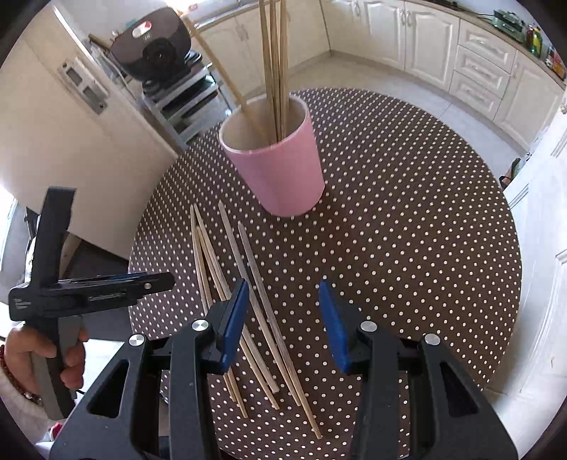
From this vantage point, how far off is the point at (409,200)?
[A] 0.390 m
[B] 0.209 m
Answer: [B]
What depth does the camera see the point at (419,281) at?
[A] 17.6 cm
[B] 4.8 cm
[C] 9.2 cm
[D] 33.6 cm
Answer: [A]
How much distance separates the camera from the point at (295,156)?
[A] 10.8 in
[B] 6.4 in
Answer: [B]
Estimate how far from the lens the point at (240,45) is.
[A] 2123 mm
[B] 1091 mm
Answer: [B]
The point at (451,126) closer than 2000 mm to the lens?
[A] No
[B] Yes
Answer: [B]
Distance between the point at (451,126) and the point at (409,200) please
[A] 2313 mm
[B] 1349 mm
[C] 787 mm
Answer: [B]
